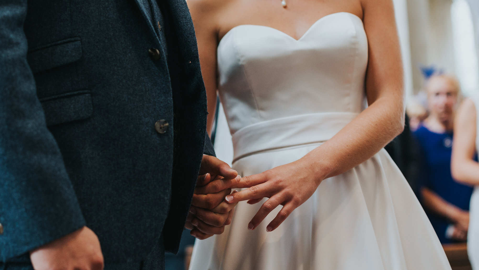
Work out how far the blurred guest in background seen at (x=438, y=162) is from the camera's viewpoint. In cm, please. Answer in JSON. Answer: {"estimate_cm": 325.1}
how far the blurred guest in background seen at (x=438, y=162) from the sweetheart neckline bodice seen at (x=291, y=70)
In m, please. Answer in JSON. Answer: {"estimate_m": 1.876}
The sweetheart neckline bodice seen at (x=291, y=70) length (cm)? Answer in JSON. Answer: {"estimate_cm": 33.1}
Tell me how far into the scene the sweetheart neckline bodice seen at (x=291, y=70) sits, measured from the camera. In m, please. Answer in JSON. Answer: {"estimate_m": 1.592}
